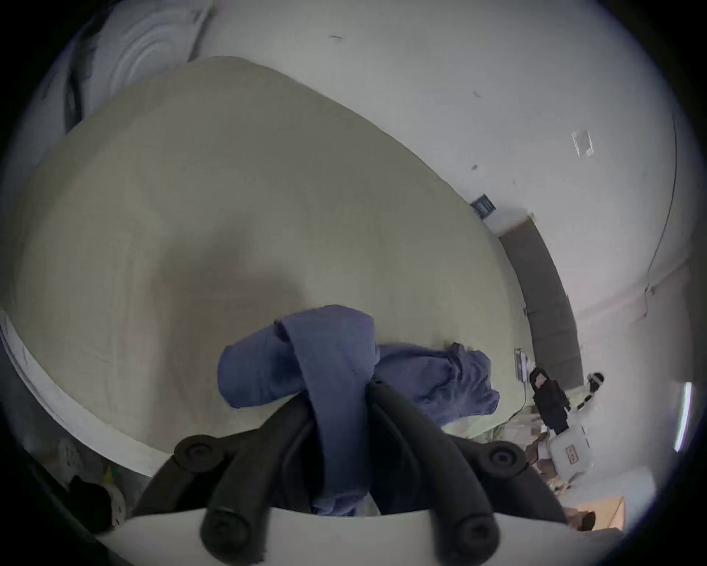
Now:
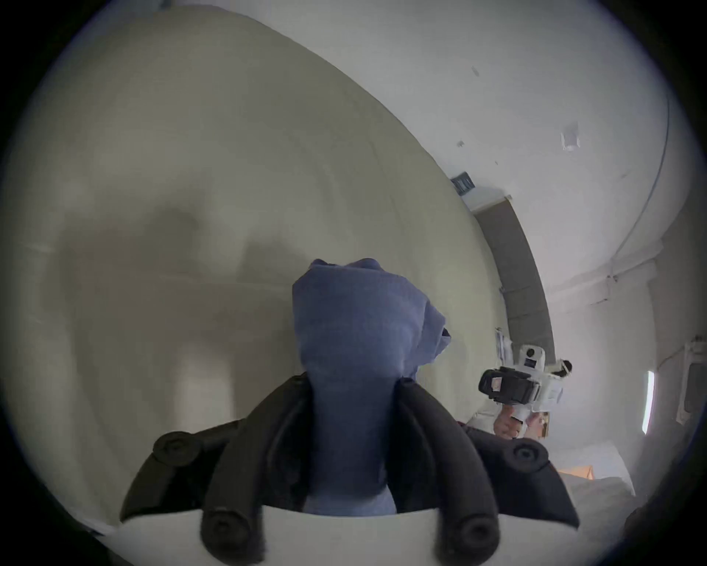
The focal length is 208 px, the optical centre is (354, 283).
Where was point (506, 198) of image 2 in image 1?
[529, 217]
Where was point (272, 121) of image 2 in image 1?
[270, 163]
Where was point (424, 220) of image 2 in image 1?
[415, 236]
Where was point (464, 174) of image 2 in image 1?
[483, 196]
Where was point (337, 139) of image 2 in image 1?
[326, 172]
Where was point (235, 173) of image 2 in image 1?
[237, 201]
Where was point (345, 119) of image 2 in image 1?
[341, 154]
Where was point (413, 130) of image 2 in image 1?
[425, 158]
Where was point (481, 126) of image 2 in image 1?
[490, 145]
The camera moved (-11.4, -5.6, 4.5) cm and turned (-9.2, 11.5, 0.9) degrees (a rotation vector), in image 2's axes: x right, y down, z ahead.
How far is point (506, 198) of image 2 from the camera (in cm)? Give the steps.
Same point in image 1: (529, 217)
Lens distortion: too large to triangulate
Depth by eye ≈ 116.8 cm
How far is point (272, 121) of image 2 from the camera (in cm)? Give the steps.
Same point in image 1: (270, 163)
Lens distortion: too large to triangulate
Depth by eye ≈ 21.3 cm
